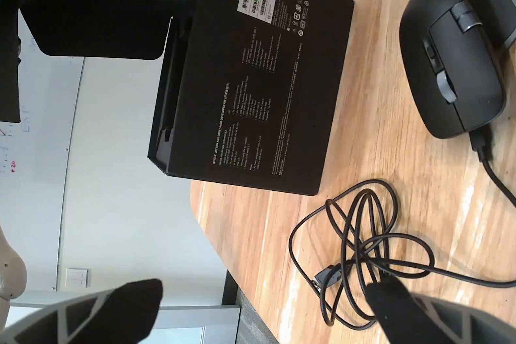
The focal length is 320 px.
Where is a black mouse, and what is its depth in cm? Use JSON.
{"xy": [462, 18], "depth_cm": 15.5}
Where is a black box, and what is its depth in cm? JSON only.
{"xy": [253, 68], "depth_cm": 27.6}
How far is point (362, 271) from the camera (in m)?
0.236
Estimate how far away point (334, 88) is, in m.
0.316
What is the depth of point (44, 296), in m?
1.815
